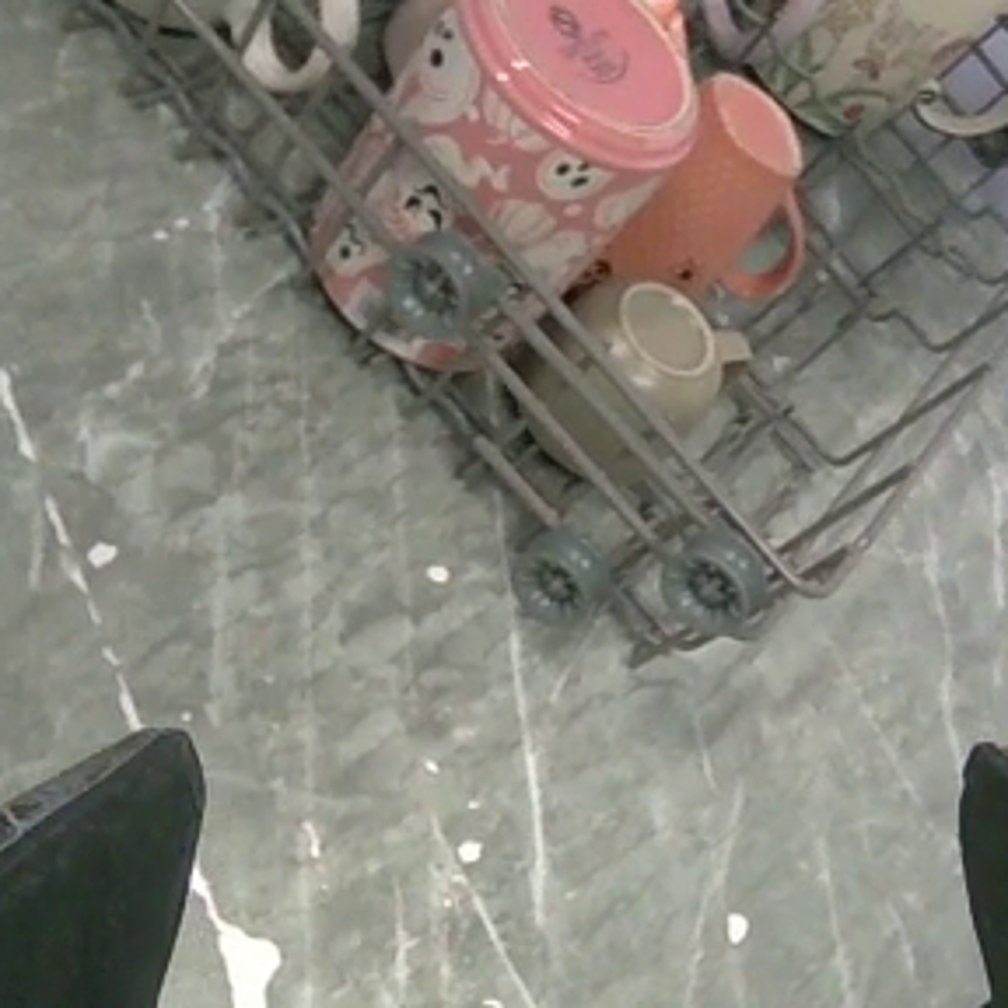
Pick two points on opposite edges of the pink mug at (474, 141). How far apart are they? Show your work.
Real size ≈ 7.9 cm
Opposite edges: (400, 78), (599, 249)
Apparent size = √((599 − 400)² + (249 − 78)²) = 262 px
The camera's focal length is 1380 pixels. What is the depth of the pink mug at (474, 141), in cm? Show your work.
Distance = focal length × real size ÷ apparent size = 1380 × 7.9 ÷ 262 = 41.6 cm
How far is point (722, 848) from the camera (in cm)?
48.7
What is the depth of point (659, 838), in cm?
47.3
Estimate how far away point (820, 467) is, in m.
0.60
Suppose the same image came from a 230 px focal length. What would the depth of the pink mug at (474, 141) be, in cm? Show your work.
Distance = focal length × real size ÷ apparent size = 230 × 7.9 ÷ 262 = 6.9 cm
